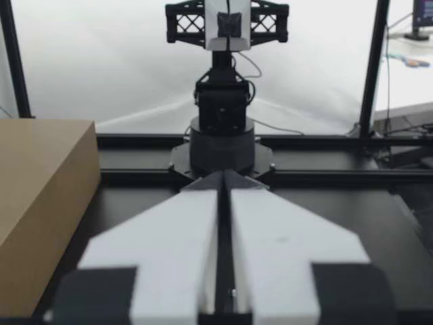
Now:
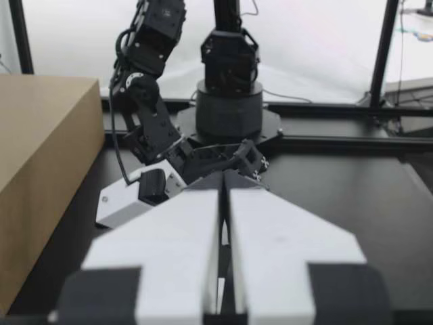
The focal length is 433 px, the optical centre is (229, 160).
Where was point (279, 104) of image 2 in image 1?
[272, 137]
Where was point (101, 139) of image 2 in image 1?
[98, 178]
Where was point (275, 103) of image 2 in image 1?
[267, 136]
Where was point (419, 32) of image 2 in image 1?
[407, 57]
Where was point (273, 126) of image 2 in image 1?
[266, 161]
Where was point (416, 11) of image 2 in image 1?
[403, 35]
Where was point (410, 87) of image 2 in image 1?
[398, 115]
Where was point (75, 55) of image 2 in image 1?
[71, 94]
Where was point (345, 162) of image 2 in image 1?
[336, 196]
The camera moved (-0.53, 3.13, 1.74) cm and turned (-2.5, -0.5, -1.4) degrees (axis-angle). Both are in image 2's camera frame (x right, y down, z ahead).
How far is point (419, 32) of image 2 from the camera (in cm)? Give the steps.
Match in image 1: (407, 57)
Lens distortion: small
Without the rotation = (407, 57) rotated by (2.5, 0.5, 1.4) degrees = (416, 41)
Shift in y = 41 − 32 = 9 px, too small to triangulate
Estimated depth ≈ 154.4 cm
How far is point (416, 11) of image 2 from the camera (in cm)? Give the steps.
Match in image 1: (403, 35)
Lens distortion: small
Without the rotation = (403, 35) rotated by (2.5, 0.5, 1.4) degrees = (413, 18)
Shift in y = 18 − 11 = 7 px, too small to triangulate
Estimated depth ≈ 185.7 cm
